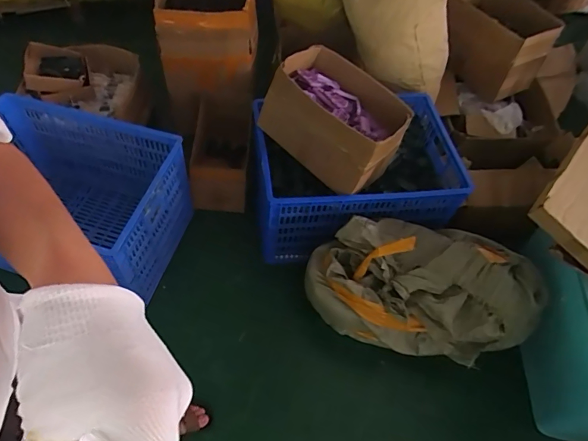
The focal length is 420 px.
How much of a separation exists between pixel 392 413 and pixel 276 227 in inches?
24.92

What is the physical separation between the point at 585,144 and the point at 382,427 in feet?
3.192

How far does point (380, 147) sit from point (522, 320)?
625mm

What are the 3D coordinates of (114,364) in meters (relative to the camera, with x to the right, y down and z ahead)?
(-0.081, 0.065, 0.185)

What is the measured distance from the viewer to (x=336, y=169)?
3.996ft

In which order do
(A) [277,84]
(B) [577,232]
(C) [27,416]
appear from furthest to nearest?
(A) [277,84], (B) [577,232], (C) [27,416]

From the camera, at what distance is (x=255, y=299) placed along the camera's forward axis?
1445 mm

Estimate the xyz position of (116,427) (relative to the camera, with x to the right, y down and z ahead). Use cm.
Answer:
(-7.7, 9.0, 17.9)

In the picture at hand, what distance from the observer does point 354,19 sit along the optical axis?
151.9cm

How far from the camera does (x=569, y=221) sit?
1.086 m

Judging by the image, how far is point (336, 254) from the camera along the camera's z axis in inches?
50.14

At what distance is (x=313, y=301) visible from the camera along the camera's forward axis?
4.331 feet

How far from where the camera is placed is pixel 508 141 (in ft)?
4.869

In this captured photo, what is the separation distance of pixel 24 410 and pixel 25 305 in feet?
0.155

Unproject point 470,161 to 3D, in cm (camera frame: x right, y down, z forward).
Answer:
(63.0, -21.2, 155.2)

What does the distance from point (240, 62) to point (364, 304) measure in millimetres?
962

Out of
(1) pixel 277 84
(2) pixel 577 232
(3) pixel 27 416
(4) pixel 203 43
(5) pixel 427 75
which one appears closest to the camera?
(3) pixel 27 416

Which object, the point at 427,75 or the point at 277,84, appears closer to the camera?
the point at 277,84

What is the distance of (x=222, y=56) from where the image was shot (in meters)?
1.464

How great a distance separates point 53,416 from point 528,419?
4.643 feet

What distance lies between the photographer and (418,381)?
1.275m

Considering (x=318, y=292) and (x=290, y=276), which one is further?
(x=290, y=276)

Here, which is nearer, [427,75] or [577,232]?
[577,232]
